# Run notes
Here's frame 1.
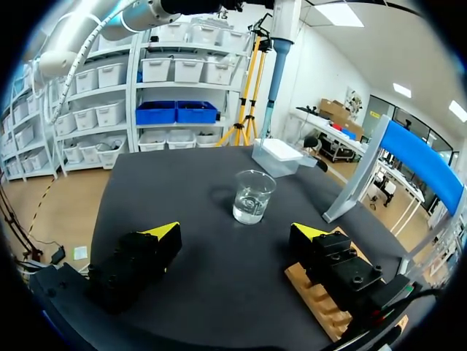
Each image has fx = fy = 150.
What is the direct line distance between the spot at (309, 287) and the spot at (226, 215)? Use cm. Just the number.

19.8

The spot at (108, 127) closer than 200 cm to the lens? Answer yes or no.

yes

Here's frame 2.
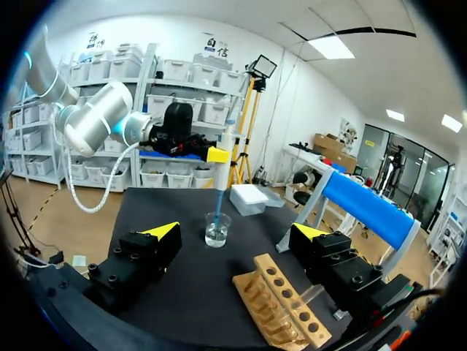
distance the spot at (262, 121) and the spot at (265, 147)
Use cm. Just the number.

46.7

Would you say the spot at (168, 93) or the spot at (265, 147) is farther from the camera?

spot at (265, 147)

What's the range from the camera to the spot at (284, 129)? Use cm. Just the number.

274.8

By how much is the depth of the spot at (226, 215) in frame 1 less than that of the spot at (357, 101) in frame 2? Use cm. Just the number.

288.6

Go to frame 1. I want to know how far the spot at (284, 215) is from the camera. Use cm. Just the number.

30.7

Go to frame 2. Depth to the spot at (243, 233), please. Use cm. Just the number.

45.8

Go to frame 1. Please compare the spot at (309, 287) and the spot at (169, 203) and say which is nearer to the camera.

spot at (309, 287)

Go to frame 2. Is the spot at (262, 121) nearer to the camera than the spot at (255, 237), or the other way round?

spot at (255, 237)

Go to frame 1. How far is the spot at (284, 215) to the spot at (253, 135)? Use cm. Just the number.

230.8

